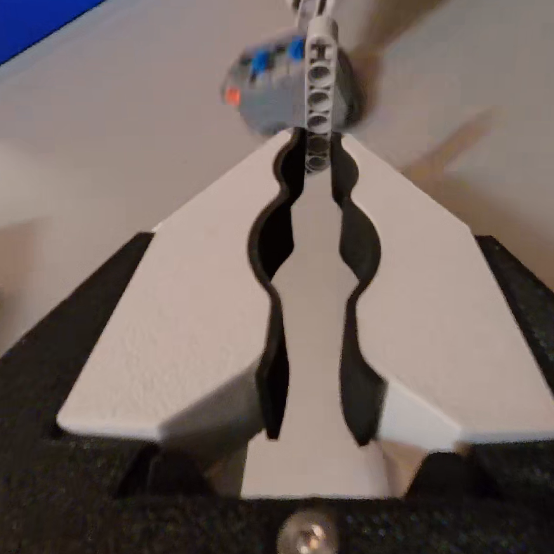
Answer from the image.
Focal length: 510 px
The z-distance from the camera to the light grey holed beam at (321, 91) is 121 mm.
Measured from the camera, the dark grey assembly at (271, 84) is 187 mm away.
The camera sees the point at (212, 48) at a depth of 268 mm.
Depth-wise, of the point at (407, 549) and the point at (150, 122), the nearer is the point at (407, 549).
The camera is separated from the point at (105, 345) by 80 mm.
